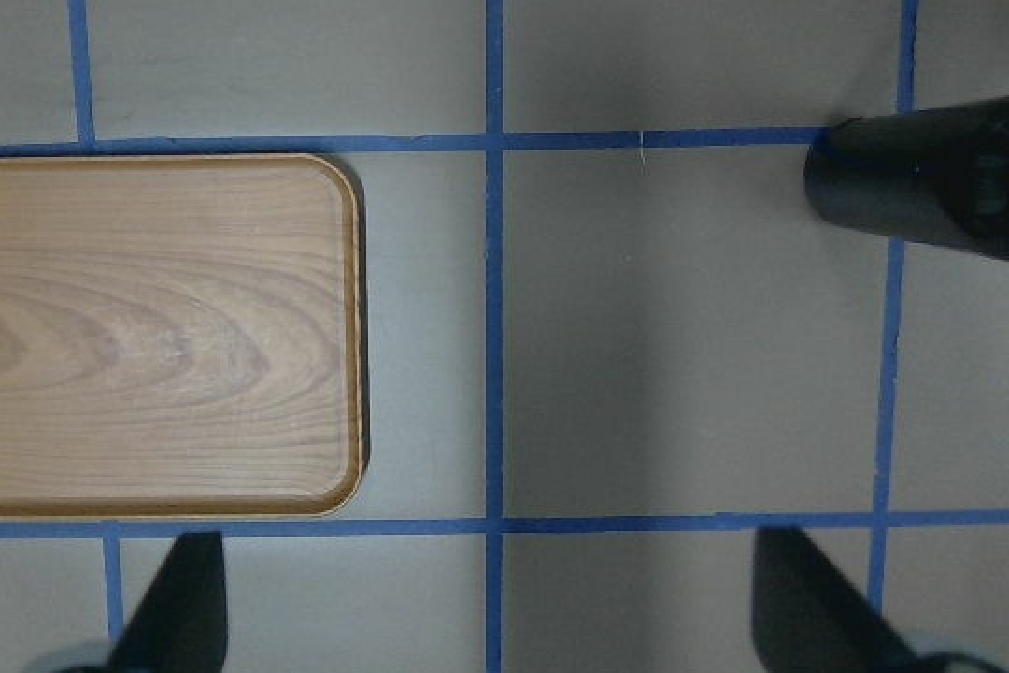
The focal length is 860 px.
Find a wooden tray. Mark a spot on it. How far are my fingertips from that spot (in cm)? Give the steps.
Where the fingertips would meet: at (483, 549), depth ≈ 16.0 cm
Wooden tray: at (94, 337), depth ≈ 52.8 cm
Forward = object depth − fingertip depth = 52.8 − 16.0 = 36.8 cm
Right of the fingertips ≈ -21.0 cm
Down from the fingertips ≈ 0.5 cm
Total distance = √(forward² + right² + down²) = √(36.8² + (-21.0)² + 0.5²) = 42.4 cm
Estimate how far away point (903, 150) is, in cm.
41.3
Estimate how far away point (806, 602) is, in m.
0.127
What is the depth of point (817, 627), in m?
0.124
